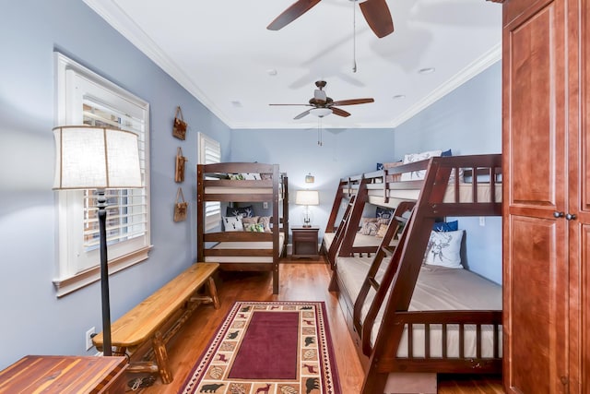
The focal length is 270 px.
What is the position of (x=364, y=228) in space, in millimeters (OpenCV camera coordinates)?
(1234, 556, 4754)

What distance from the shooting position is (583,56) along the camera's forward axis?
102 centimetres

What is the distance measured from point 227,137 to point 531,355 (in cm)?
494

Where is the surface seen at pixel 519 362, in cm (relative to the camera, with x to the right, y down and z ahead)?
(113, 83, 135)

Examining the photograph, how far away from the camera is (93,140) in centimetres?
128

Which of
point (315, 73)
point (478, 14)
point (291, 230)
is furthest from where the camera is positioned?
point (291, 230)

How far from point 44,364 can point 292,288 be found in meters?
2.71

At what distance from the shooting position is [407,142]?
15.8 ft

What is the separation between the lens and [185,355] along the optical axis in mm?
2182

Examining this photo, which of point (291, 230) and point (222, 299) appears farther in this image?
point (291, 230)

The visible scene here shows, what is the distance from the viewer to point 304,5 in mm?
1522

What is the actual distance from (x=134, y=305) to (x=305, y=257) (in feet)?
10.8

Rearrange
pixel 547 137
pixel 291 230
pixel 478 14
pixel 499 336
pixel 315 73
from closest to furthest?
pixel 547 137 → pixel 499 336 → pixel 478 14 → pixel 315 73 → pixel 291 230

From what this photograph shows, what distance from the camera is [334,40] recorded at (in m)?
2.37

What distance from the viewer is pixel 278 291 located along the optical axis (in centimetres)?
346

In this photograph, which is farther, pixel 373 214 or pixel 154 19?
pixel 373 214

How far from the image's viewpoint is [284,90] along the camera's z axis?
360 cm

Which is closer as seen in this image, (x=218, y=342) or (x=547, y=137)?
(x=547, y=137)

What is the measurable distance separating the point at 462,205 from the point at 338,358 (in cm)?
149

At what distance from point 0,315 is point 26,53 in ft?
4.23

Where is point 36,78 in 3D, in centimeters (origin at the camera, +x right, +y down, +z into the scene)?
(-137, -62, 142)

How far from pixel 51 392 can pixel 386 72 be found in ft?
11.7

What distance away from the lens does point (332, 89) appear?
3570mm
